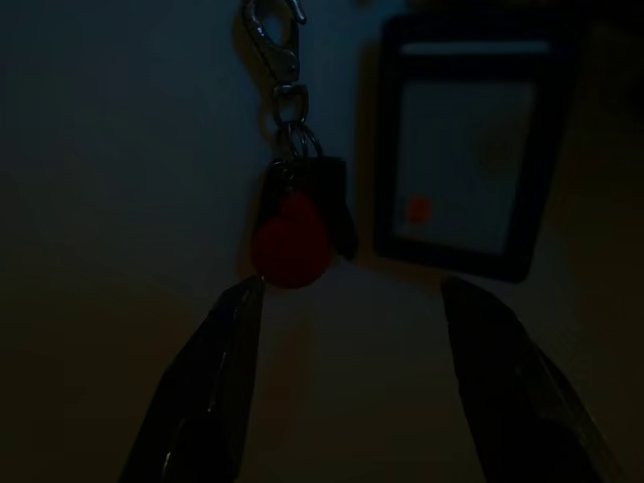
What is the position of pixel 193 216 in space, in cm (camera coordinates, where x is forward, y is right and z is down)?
(18.6, -6.0, -1.2)

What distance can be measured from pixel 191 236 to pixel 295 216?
0.214 feet

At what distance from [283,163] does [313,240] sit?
0.032 metres

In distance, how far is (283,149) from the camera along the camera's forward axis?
0.162m

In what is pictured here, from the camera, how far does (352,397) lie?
204mm

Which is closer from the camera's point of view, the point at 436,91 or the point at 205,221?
the point at 436,91

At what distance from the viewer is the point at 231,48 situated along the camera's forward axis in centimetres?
15.0

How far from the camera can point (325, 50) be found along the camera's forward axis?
14.5 cm

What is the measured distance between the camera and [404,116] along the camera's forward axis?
0.421 ft

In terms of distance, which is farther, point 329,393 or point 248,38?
point 329,393

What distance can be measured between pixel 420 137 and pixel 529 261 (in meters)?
0.055

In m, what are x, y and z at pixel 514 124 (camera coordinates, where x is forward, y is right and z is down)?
(0.118, 0.056, -0.035)

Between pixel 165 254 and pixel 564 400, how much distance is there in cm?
17.9

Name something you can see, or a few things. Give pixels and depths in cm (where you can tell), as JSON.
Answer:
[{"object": "red fob", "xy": [293, 238], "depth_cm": 15.3}, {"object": "card holder", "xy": [462, 170]}]

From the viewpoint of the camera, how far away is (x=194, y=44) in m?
0.152

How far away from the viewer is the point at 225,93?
0.158m

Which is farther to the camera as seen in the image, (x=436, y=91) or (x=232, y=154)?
(x=232, y=154)

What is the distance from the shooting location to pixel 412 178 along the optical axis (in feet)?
0.449
